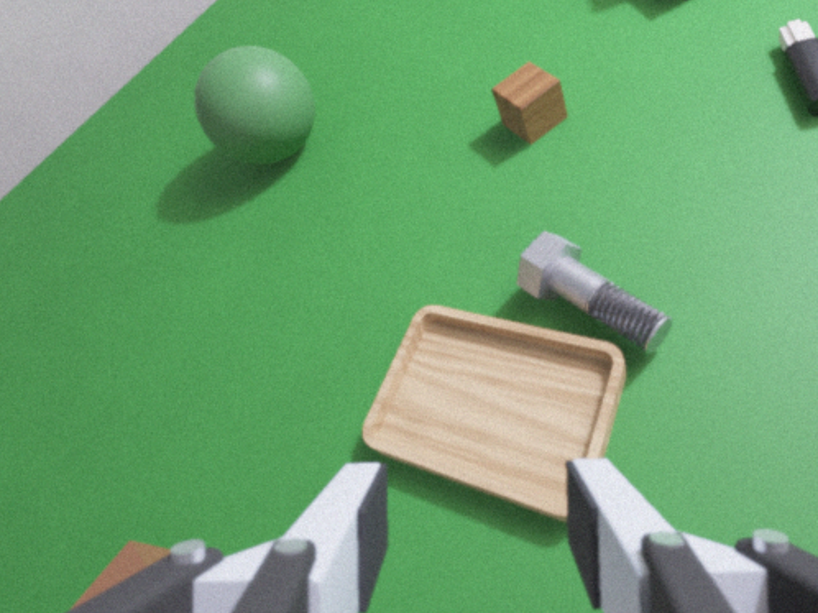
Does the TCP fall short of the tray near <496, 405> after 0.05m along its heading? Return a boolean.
True
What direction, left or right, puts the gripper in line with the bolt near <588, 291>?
right
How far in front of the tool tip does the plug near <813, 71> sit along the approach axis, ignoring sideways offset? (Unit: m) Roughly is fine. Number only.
0.12
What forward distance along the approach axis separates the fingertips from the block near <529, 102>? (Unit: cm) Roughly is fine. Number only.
14
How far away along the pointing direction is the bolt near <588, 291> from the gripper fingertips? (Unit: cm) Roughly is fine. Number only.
9
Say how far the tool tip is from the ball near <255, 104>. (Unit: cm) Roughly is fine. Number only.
25
